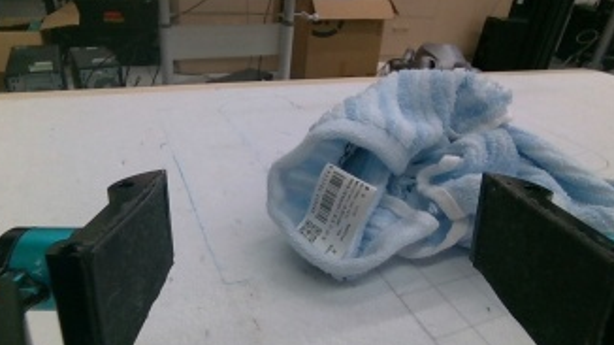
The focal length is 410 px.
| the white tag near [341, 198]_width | 1.0 inches |
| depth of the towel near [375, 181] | 7.2 inches |
